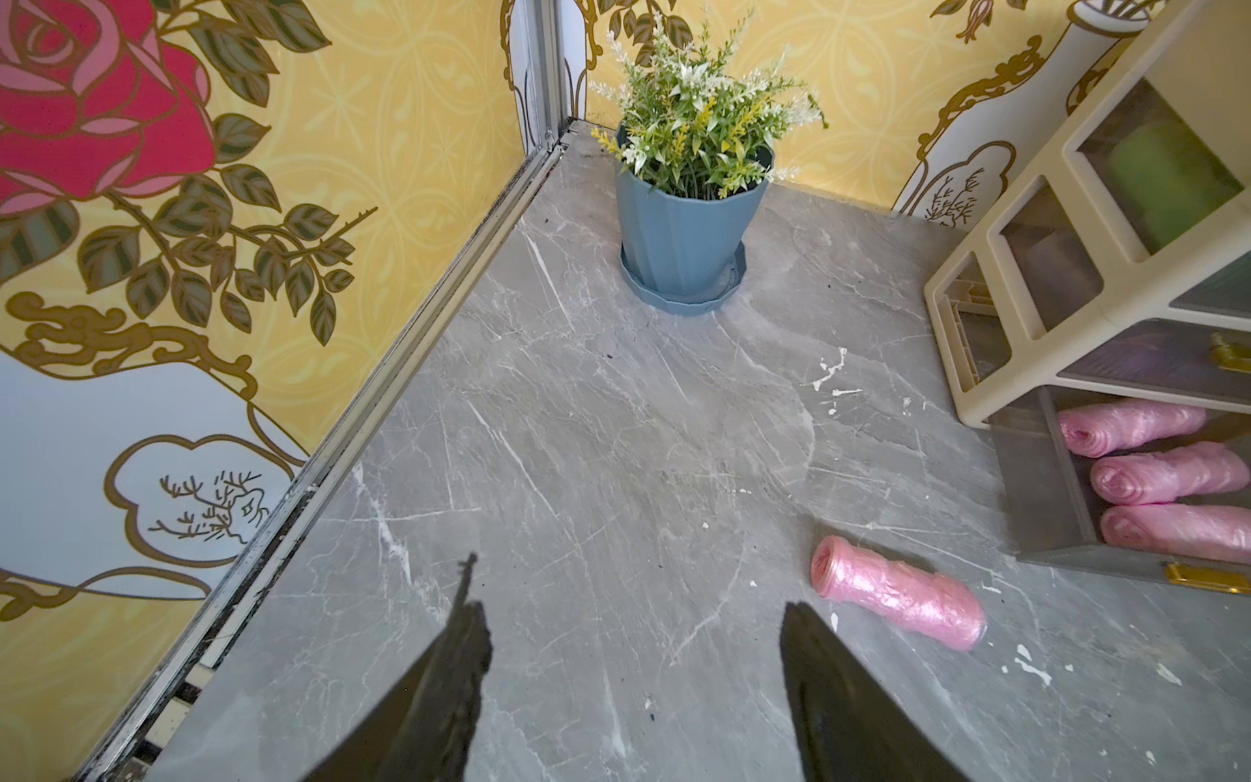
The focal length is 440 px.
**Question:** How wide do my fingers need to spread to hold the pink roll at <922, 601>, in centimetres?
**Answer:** around 3.7 centimetres

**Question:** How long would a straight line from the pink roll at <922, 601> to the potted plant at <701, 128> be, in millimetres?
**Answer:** around 334 millimetres

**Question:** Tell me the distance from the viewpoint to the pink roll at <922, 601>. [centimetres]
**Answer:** around 28.9 centimetres

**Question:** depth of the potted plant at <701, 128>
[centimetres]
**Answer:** around 30.5 centimetres

